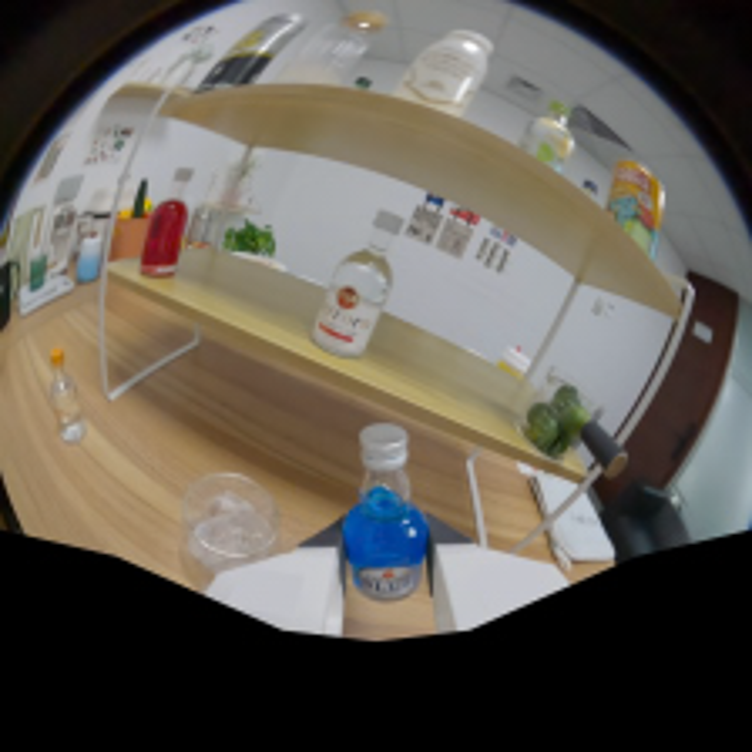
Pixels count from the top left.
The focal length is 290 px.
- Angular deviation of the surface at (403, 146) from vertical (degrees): 90 deg
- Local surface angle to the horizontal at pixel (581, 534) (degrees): 1 deg
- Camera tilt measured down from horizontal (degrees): 25 deg
